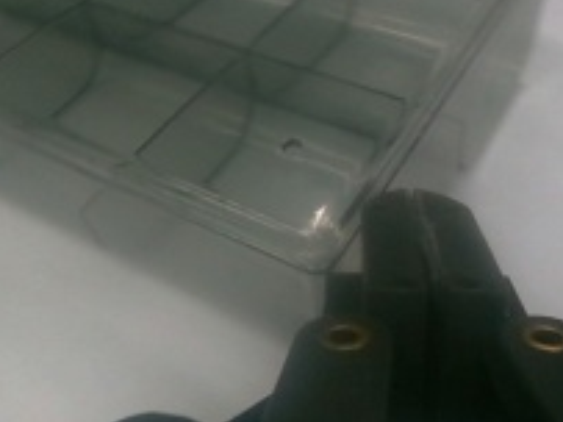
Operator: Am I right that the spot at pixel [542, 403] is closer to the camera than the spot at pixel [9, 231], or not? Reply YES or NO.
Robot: YES
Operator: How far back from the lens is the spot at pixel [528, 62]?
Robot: about 0.19 m
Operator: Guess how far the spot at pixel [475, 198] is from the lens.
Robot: about 0.15 m
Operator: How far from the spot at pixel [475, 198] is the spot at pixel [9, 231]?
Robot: about 0.12 m
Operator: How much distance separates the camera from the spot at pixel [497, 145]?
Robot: about 0.16 m
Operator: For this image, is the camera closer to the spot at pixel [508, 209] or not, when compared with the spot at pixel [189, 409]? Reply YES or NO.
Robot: NO
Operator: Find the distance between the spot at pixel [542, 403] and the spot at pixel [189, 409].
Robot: about 0.09 m
